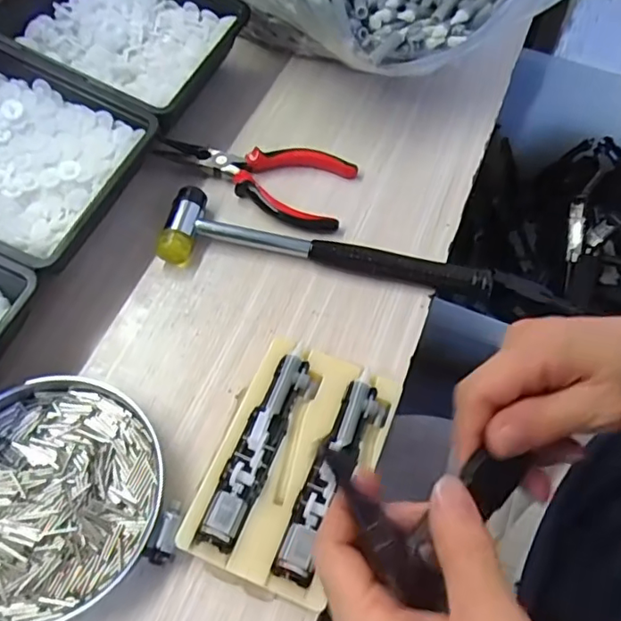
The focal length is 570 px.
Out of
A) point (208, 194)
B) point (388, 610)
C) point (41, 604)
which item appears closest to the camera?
point (388, 610)

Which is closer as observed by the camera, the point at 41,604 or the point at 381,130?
the point at 41,604

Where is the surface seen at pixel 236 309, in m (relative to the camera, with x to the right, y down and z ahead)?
(-0.052, -0.001, 0.399)

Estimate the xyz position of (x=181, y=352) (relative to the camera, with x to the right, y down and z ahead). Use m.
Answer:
(-0.088, 0.029, 0.384)

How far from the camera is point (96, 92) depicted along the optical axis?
1.350ft

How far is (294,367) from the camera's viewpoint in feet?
1.153

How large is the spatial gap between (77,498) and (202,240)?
0.191m

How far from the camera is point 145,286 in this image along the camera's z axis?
407mm

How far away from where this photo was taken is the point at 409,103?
0.483 m

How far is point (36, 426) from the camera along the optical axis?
1.139 feet

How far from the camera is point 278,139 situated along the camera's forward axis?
50.4cm

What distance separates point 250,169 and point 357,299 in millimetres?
136

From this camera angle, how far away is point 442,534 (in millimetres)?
229

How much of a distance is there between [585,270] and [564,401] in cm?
46.8

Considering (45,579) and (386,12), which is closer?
(45,579)

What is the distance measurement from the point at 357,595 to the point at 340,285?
0.229 meters

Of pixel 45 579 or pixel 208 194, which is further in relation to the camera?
pixel 208 194

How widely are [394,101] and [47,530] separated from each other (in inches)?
16.12

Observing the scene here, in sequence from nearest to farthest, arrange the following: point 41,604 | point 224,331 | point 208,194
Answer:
point 41,604, point 224,331, point 208,194

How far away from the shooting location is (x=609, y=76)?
0.615 meters

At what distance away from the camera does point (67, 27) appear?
0.465 m

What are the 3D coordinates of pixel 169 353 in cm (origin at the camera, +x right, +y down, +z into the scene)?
(-9.6, 2.9, 38.3)

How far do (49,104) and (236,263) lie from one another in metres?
0.179
